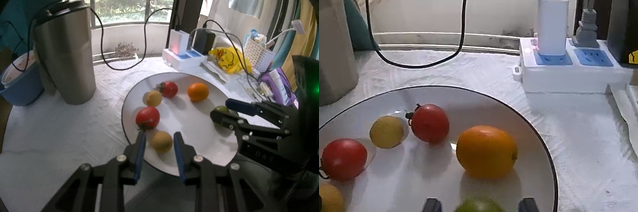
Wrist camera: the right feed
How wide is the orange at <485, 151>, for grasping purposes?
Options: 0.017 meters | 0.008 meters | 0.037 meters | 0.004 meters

0.037 meters

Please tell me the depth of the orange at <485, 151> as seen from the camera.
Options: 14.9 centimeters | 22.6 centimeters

14.9 centimeters

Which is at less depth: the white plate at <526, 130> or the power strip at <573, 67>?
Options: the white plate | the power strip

the white plate

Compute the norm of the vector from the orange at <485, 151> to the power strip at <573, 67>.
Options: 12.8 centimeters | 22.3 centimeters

12.8 centimeters

